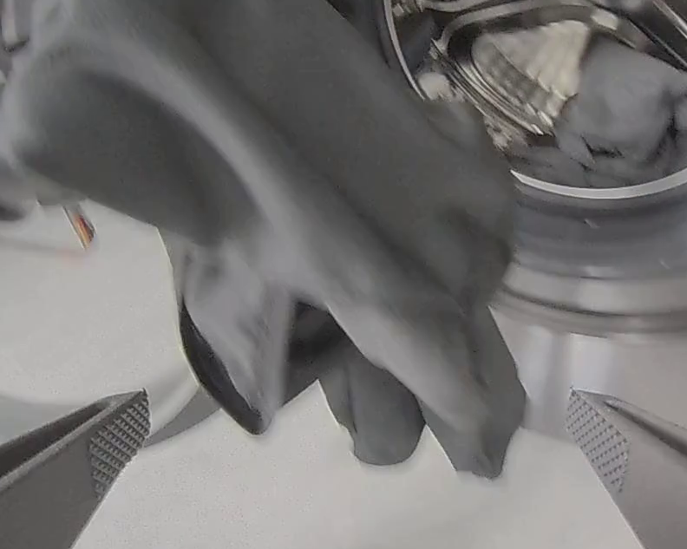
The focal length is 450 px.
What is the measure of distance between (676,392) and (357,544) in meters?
0.395

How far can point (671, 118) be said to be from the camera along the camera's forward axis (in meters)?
0.325

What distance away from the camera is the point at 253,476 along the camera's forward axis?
0.665m

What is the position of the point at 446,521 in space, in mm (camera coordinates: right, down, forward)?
(118, 297, 511)

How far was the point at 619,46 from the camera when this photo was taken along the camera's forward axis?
36.8 cm

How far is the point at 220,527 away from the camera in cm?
61.1

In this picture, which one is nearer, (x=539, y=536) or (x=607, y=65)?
(x=607, y=65)

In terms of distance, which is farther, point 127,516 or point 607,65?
point 127,516

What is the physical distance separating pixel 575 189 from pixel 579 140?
0.166ft

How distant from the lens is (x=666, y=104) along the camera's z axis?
1.048 ft

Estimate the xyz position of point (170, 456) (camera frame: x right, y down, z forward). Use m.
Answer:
(-0.294, 0.324, 0.750)

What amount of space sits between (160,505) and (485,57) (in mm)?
826

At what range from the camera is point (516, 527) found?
1.548ft

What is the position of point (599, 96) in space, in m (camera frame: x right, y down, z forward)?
(0.233, -0.151, 0.348)

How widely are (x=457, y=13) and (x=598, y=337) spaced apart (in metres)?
0.427

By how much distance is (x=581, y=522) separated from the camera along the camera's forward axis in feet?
1.451

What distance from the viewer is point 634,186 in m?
0.322

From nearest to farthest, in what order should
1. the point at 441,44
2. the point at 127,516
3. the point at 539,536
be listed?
the point at 539,536, the point at 441,44, the point at 127,516

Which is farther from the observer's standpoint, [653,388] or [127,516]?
[127,516]

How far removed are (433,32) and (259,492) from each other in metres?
0.687

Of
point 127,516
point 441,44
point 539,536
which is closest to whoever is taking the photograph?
point 539,536

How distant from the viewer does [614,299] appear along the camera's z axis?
0.316 meters

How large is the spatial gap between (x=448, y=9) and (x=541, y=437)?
1.835 feet
